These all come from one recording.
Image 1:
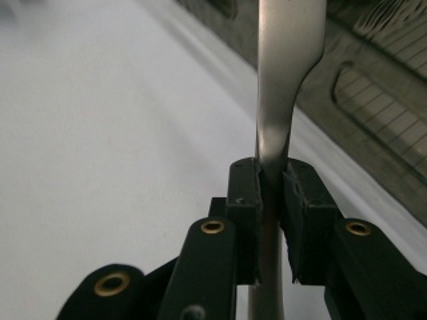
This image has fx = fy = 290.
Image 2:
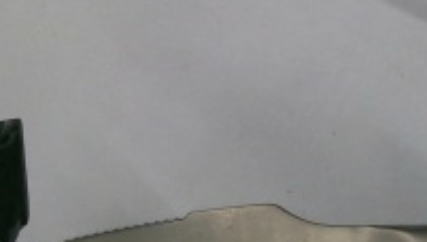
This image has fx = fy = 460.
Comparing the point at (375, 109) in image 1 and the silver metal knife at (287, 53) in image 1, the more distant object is the point at (375, 109) in image 1.
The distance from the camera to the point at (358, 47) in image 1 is 12.5 cm.
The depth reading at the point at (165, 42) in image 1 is 25.3 cm.
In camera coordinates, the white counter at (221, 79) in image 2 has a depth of 16.7 cm.
